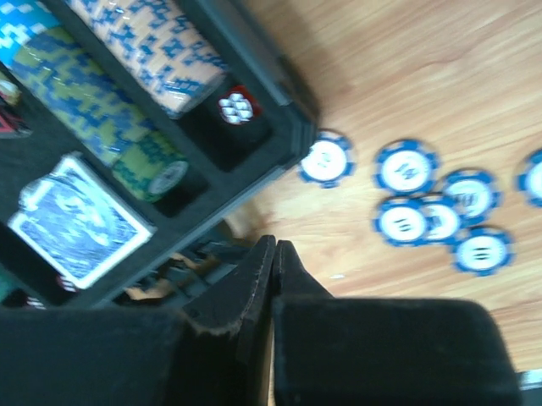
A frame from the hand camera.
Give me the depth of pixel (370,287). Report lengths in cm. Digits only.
27.6
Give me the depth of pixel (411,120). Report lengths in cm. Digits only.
21.1
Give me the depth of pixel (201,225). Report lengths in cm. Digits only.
22.0
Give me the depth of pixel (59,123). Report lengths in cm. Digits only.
21.2
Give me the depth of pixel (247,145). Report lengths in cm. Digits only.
20.3
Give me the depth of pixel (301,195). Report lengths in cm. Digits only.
25.4
